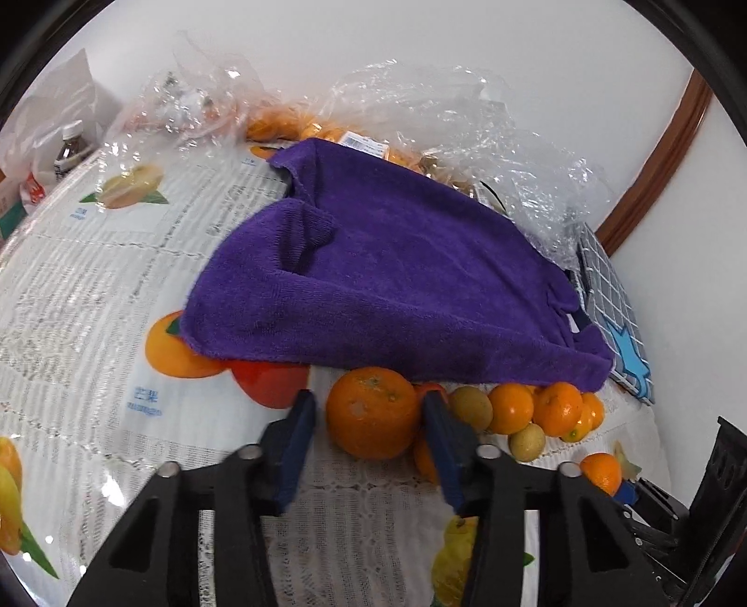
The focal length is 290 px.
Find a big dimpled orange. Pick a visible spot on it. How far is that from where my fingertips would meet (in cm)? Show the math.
Where the fingertips would meet: pixel (368, 399), depth ≈ 13.1 cm
Big dimpled orange: pixel (371, 413), depth ≈ 10.5 cm
Forward = object depth − fingertip depth = 10.5 − 13.1 = -2.6 cm
Right of the fingertips ≈ 0.1 cm
Down from the fingertips ≈ -0.1 cm
Straight-line distance = √(forward² + right² + down²) = √((-2.6)² + 0.1² + (-0.1)²) = 2.6 cm
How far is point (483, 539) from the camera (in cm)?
4.5
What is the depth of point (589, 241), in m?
0.392
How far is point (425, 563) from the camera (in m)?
0.095
